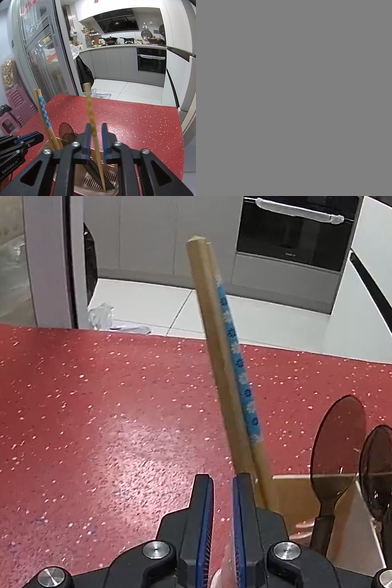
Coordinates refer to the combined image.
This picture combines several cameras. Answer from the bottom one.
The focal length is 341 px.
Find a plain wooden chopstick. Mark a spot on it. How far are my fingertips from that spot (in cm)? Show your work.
Where the fingertips would meet: pixel (224, 485), depth ≈ 13.1 cm
Plain wooden chopstick: pixel (215, 329), depth ≈ 12.0 cm
Forward = object depth - fingertip depth = 12.0 - 13.1 = -1.1 cm
Right of the fingertips ≈ -0.3 cm
Down from the fingertips ≈ -5.9 cm
Straight-line distance = √(forward² + right² + down²) = √((-1.1)² + (-0.3)² + (-5.9)²) = 6.0 cm
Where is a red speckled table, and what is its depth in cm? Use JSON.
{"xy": [55, 434], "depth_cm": 31.6}
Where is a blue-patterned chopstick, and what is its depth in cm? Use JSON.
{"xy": [239, 373], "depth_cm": 12.7}
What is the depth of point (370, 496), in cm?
14.2
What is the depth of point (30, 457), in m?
0.290
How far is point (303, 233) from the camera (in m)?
1.606
